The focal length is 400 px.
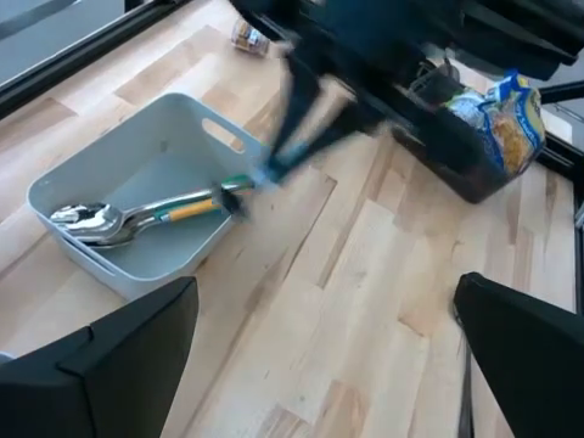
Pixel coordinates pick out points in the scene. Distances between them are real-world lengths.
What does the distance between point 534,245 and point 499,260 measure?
8.3cm

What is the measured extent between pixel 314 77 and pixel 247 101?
1.140ft

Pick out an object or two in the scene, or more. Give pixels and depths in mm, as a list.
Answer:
- bin (158,173): 450 mm

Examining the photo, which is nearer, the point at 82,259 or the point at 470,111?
the point at 82,259

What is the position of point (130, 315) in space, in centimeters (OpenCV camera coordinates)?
(-3.3, 2.0, 8.0)

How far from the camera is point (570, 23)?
0.946 m

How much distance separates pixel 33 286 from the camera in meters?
0.354

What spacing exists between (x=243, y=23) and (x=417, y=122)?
455mm

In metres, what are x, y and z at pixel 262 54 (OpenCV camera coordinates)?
(-0.048, -0.263, 0.629)

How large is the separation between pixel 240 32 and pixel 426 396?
0.552 meters

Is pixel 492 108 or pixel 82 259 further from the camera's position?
pixel 492 108

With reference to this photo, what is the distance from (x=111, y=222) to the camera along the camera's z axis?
1.210ft

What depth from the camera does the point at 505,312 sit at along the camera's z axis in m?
0.085

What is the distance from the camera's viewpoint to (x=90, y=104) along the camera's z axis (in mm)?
484

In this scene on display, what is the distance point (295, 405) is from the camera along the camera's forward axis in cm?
36.0

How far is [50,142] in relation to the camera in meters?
0.439

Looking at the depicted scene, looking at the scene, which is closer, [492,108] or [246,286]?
[246,286]

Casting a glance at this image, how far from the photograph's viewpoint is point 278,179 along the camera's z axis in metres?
0.271
